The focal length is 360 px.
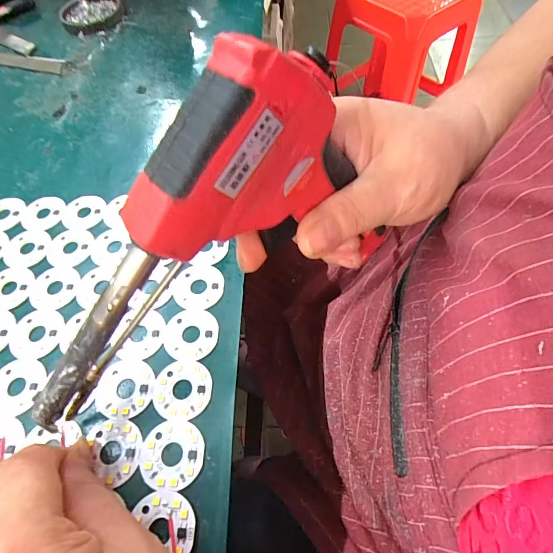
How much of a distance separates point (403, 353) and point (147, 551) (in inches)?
6.26

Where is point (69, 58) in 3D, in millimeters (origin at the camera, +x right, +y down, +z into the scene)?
(-212, -223, 372)

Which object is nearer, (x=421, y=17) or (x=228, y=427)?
(x=228, y=427)

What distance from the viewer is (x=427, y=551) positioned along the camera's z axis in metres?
0.179

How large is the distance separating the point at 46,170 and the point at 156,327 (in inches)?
7.05

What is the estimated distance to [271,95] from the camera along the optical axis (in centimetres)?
12.2

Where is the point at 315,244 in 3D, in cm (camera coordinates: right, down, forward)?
(1.7, -1.4, 16.2)

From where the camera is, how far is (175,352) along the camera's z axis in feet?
0.664

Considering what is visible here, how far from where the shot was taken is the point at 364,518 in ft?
0.731

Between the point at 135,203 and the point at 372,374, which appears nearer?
the point at 135,203

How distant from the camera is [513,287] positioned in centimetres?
13.8

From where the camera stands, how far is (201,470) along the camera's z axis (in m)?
0.173

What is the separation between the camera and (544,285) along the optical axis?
0.419 feet

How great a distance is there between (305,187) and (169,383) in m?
0.123

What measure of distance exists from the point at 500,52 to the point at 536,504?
25.2 cm

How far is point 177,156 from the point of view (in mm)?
125

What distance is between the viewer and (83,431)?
184 mm

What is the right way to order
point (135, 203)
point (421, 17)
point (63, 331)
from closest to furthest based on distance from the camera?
point (135, 203), point (63, 331), point (421, 17)

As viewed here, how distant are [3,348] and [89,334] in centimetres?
10.5

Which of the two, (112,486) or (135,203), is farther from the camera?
(112,486)

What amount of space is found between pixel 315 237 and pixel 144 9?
0.418 meters

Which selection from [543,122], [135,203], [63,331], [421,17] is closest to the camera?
[135,203]

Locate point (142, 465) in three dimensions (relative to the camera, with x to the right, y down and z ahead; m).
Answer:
(-0.064, 0.091, 0.175)
